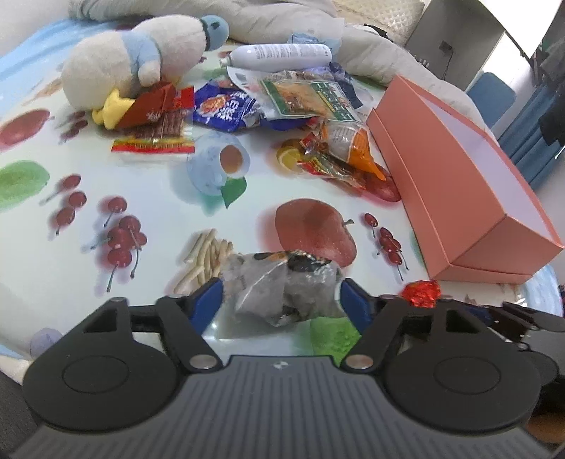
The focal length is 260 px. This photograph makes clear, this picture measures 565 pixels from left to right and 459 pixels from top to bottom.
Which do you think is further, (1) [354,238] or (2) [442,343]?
(1) [354,238]

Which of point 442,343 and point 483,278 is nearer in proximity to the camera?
point 442,343

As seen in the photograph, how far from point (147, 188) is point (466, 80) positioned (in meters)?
2.169

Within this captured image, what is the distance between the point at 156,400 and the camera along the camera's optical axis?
0.140 feet

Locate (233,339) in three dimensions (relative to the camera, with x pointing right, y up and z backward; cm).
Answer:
(-3.3, -7.8, -16.2)

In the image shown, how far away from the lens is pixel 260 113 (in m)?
0.295

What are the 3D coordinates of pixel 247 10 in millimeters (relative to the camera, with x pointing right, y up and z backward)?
(-91, 530, -505)

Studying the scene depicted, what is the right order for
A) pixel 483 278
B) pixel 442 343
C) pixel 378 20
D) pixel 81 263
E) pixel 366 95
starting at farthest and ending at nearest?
pixel 378 20, pixel 366 95, pixel 483 278, pixel 81 263, pixel 442 343

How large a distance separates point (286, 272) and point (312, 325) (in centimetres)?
6.3

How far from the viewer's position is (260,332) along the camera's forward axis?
0.559 feet

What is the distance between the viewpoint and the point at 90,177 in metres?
0.199

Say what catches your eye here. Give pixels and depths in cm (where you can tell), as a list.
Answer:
- fruit-print tablecloth [148,183]: 22.1 cm
- crumpled silvery-clear snack bag [282,285]

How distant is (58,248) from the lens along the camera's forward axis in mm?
145

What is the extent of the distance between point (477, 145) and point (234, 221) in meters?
0.599

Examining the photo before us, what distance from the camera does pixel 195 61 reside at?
0.316m

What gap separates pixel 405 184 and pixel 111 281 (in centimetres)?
35.9

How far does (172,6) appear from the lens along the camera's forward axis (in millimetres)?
445

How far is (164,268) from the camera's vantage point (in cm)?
17.5
